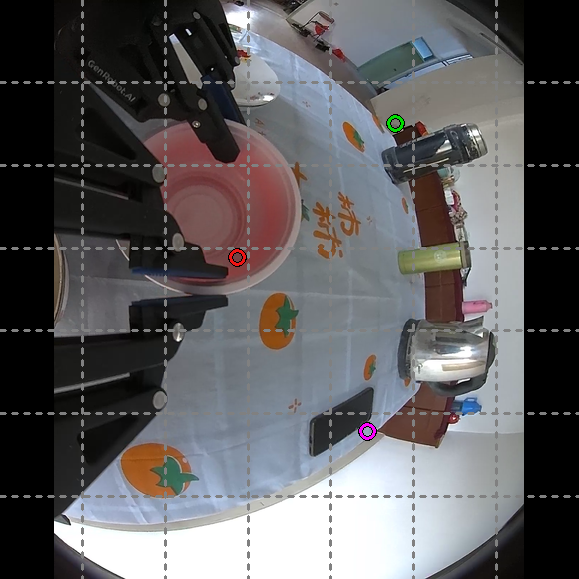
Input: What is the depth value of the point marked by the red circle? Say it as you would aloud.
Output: Six inches
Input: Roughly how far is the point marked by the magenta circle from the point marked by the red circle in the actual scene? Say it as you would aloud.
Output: Eighteen inches
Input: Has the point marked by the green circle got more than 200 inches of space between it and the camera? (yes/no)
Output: No
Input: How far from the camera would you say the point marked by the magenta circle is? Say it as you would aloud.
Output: Fourteen inches
